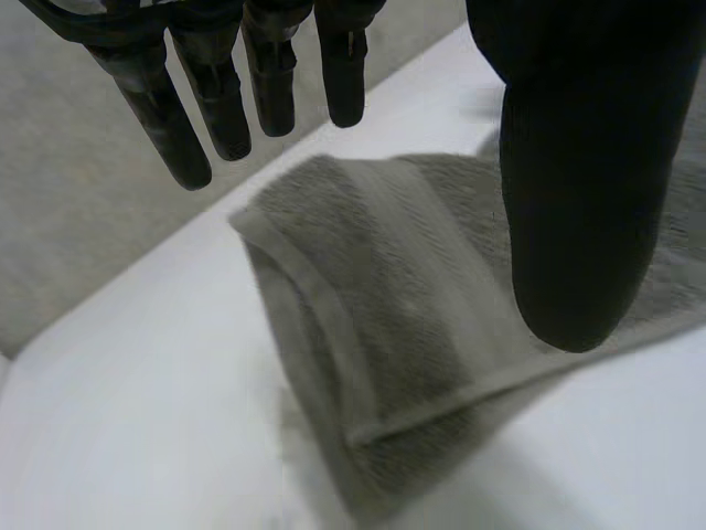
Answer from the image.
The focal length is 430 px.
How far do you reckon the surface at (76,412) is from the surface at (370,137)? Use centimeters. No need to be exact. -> 52 cm
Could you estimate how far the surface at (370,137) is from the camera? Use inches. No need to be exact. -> 26 in
